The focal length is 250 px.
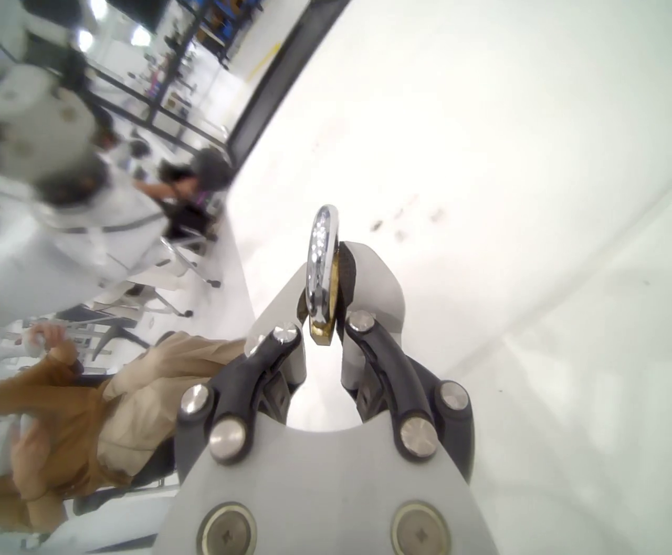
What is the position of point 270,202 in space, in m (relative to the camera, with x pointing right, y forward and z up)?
(-0.079, 0.327, 0.085)

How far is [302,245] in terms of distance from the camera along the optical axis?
0.254 meters

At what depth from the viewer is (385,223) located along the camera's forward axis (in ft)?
0.620

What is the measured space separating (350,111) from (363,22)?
0.143 m

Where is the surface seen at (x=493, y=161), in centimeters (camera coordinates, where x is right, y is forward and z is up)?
(9.7, 14.6, 6.3)

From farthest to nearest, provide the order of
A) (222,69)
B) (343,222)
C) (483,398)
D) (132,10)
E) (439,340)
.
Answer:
(222,69) > (132,10) > (343,222) > (439,340) > (483,398)

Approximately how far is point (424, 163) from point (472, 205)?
0.052 m

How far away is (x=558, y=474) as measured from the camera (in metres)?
0.094

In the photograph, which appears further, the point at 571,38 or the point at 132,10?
the point at 132,10

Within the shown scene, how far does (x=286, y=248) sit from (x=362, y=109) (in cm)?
16.0

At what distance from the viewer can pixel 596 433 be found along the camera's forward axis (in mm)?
90

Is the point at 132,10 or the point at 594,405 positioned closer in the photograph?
the point at 594,405

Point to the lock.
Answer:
[321,252]

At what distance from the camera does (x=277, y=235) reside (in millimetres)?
294

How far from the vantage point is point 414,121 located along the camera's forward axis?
0.644 ft

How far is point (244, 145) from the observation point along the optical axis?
1026 millimetres

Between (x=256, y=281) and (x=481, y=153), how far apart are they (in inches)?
9.90

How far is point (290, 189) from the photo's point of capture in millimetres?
300
